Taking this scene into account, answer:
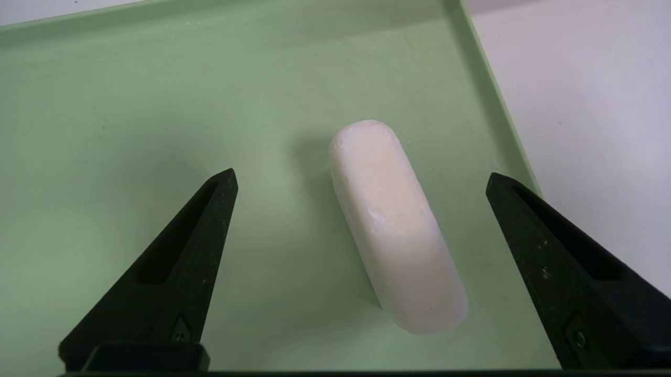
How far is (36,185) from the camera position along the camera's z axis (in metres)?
0.179

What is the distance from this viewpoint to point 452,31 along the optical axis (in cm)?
21.5

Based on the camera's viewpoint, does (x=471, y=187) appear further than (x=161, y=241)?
Yes

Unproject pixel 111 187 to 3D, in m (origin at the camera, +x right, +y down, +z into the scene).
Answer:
(-0.121, -0.002, 0.182)

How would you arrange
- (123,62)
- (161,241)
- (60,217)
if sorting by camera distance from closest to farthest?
(161,241)
(60,217)
(123,62)

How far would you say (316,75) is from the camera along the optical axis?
20.3 centimetres

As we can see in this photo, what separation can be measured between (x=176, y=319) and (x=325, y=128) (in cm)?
14.1

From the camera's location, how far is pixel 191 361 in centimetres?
5.9

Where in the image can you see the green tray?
[251,94]

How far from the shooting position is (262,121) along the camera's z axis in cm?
19.5

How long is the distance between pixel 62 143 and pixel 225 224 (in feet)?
0.467

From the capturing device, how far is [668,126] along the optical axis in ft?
0.698

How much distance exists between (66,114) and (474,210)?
236 millimetres

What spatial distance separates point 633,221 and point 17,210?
1.128 feet

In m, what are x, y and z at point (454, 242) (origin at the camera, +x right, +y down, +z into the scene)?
(0.066, 0.029, 0.187)

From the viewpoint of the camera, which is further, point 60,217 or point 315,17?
point 315,17

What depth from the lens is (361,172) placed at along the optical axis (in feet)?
0.431

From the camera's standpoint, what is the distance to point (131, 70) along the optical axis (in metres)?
0.197
